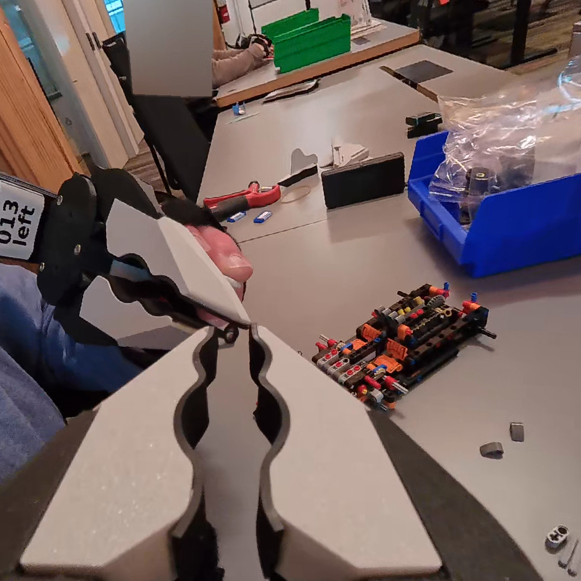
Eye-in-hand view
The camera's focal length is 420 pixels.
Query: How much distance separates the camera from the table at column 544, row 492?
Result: Estimated at 30.4 centimetres.
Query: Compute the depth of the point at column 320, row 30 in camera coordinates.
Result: 175.8 centimetres.
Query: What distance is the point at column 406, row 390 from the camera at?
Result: It's about 37.7 centimetres away.
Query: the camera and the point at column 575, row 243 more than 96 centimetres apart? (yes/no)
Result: No.
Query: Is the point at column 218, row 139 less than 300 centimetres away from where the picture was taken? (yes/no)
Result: Yes.
